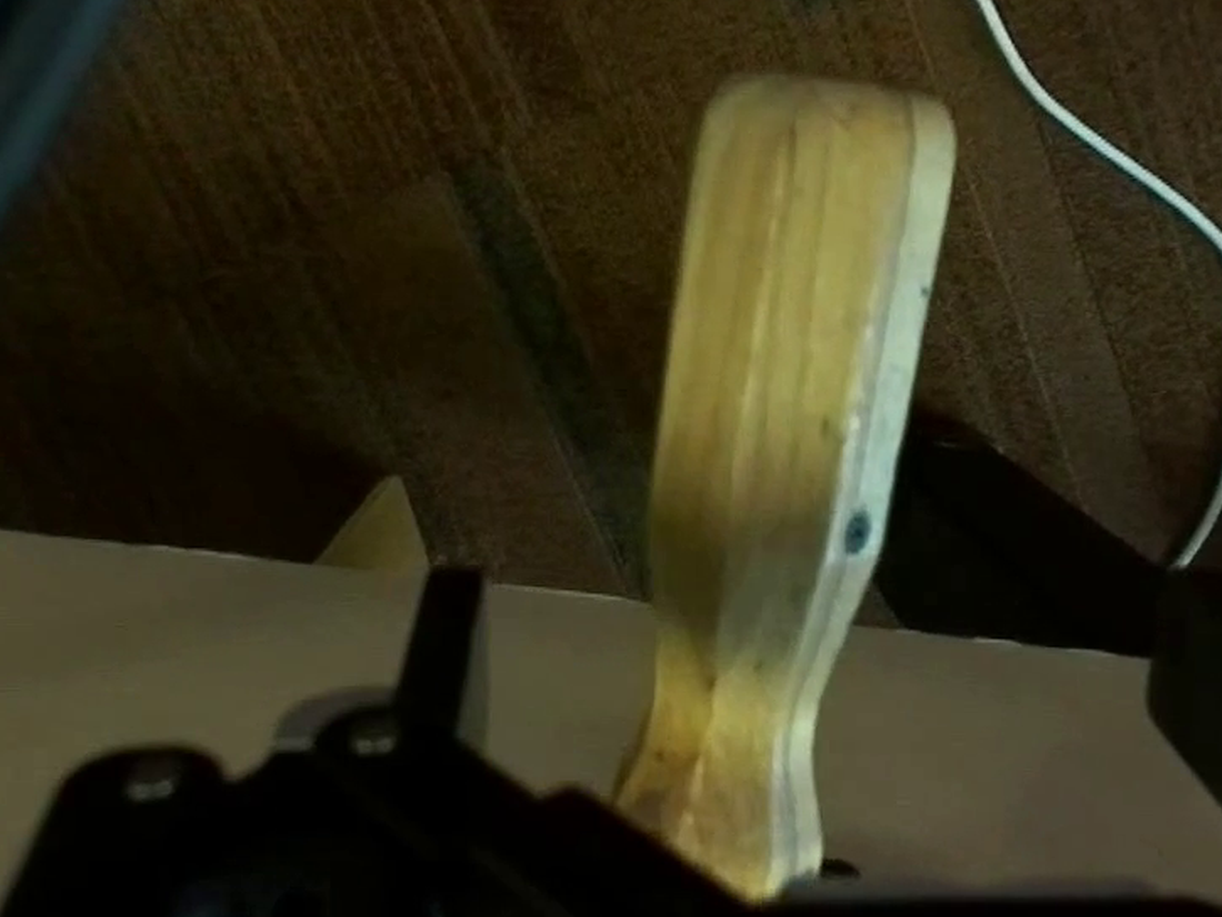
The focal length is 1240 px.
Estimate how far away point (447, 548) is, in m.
1.084
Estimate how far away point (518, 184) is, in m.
1.005
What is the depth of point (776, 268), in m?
0.164
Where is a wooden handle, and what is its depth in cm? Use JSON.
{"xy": [823, 169], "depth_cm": 15.9}
